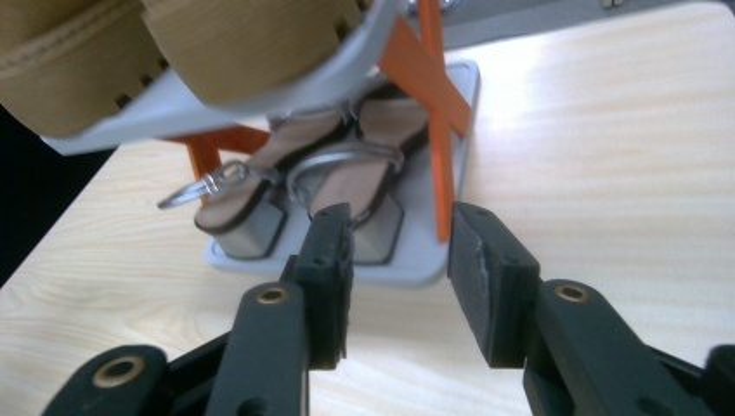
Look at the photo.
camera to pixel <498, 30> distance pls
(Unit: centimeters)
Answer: 152.7 cm
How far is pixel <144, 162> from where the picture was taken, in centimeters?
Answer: 56.2 cm
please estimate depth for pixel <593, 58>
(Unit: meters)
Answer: 0.338 m
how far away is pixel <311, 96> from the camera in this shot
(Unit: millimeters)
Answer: 149 mm
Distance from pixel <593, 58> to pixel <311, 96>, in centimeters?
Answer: 31.0 cm
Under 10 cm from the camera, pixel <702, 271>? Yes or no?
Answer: no
